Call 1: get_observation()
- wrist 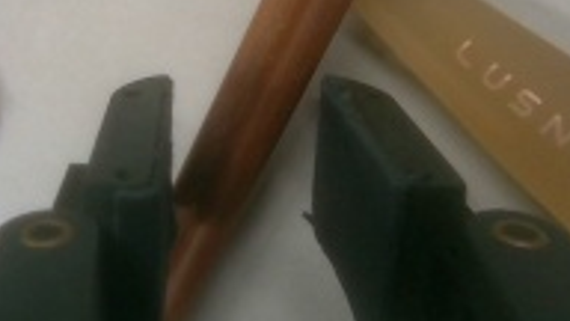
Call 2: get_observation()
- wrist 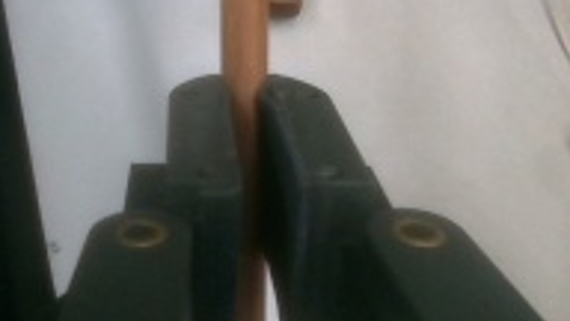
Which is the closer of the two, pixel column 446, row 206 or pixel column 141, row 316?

pixel column 141, row 316

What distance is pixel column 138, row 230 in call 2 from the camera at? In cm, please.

6.5 cm

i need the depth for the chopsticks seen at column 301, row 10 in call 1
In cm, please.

10.4 cm

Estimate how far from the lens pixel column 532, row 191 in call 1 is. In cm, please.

9.5 cm

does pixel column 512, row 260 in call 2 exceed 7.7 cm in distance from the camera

yes

